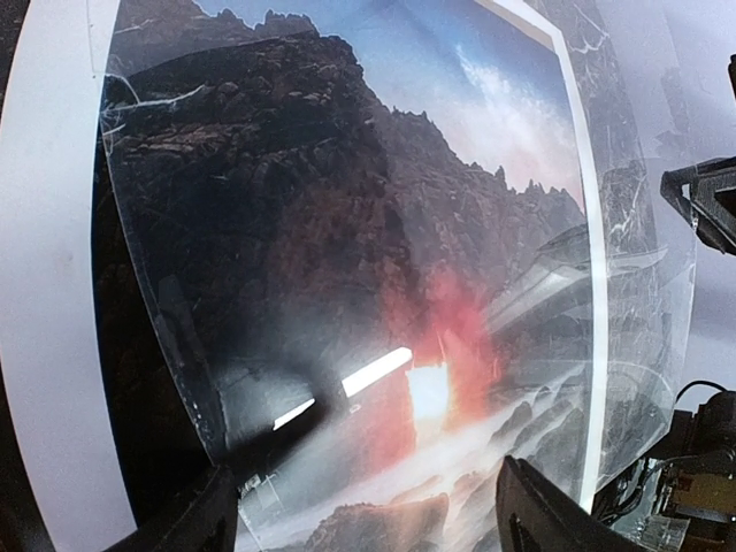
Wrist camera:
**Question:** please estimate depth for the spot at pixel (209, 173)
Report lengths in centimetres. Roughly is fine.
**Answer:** around 9 cm

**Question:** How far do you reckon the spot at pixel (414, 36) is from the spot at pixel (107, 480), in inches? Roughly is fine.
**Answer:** around 7 in

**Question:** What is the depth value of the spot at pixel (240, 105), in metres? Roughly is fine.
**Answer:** around 0.10 m

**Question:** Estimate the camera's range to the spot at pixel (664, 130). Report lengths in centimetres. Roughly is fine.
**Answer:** around 37 cm

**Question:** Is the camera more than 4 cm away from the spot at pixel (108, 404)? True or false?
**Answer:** true

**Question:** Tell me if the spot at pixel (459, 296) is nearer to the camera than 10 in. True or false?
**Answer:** true

